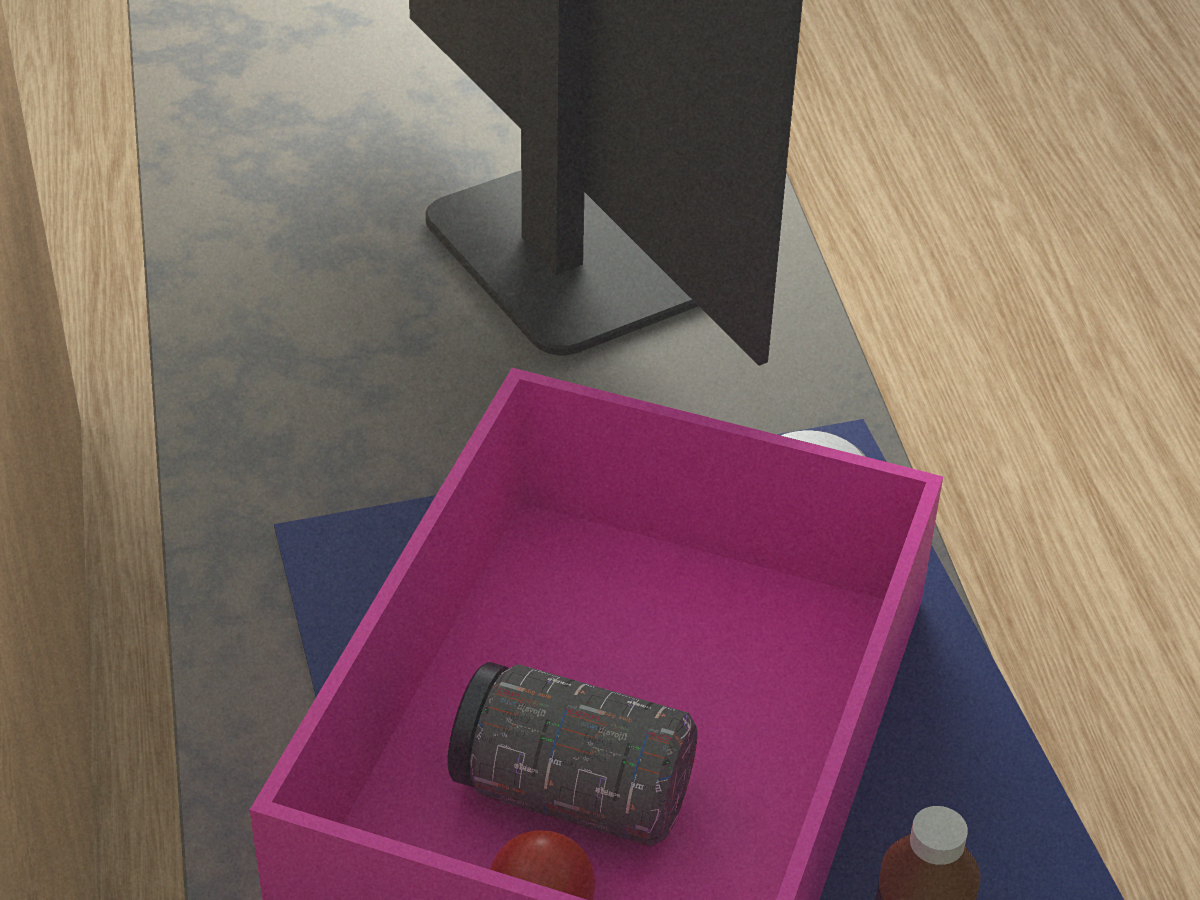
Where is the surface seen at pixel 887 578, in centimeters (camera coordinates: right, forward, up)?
(19.5, 149.6, -8.7)

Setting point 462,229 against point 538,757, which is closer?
point 538,757

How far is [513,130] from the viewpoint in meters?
1.917

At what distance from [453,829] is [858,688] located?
0.878 feet

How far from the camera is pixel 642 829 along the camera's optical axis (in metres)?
1.312

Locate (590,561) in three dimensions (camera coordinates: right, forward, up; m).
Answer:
(-0.007, 1.532, -0.077)

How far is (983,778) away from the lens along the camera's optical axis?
1403 millimetres

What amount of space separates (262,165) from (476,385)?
337 mm

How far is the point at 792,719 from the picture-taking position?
56.36 inches

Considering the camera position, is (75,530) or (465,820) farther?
(75,530)

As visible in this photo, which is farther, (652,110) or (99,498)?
(99,498)

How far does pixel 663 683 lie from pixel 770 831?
0.443 ft

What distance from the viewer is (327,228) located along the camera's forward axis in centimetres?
181.0

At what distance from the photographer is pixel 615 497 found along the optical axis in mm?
1536

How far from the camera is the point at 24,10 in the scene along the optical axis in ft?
11.819

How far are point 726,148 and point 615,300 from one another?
256mm

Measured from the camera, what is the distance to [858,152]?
336.1 centimetres

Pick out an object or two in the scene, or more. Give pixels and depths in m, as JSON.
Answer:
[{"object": "monitor", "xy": [640, 148], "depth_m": 1.614}]
